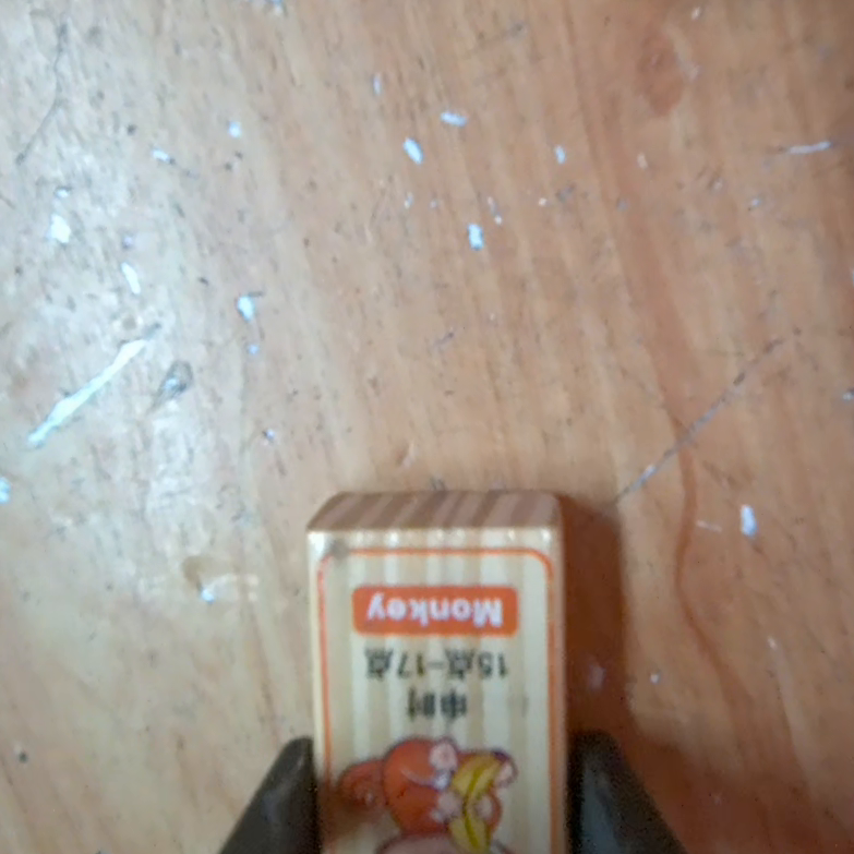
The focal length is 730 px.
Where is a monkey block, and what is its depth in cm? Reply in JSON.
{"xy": [435, 630], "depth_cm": 8.1}
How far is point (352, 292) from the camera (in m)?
0.10
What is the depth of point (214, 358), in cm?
9.9
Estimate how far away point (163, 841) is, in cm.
10.7
